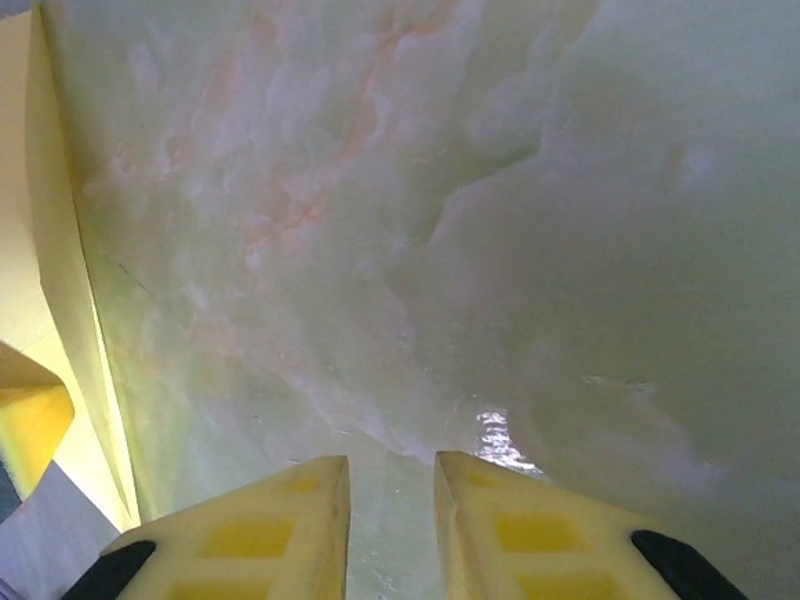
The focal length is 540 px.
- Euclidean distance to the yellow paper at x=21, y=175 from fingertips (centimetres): 18
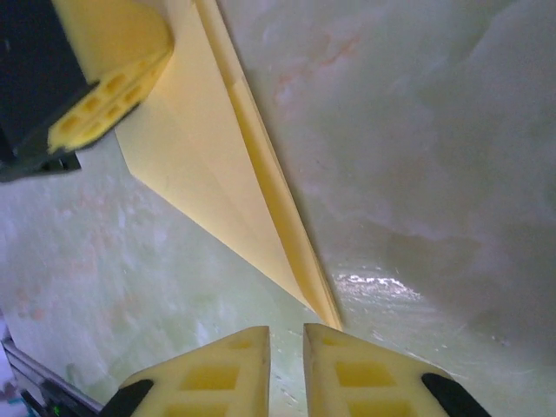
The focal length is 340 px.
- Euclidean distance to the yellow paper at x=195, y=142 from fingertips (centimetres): 9
